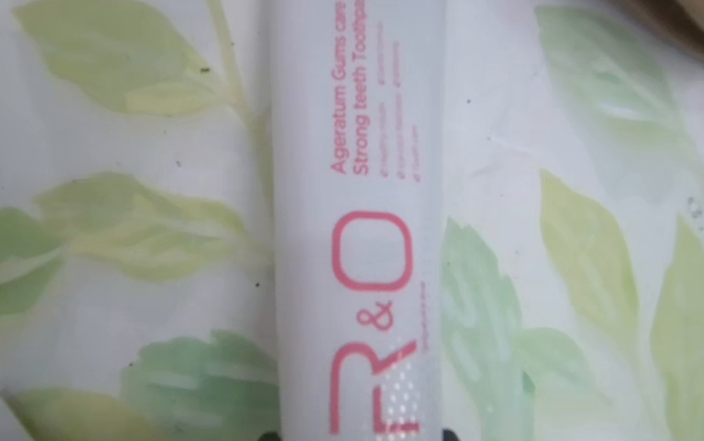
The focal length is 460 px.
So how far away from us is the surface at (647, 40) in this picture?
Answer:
4.9 in.
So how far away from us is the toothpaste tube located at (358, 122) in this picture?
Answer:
3.6 in.
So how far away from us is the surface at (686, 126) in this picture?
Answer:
4.9 in.
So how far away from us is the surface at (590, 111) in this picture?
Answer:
4.8 in.
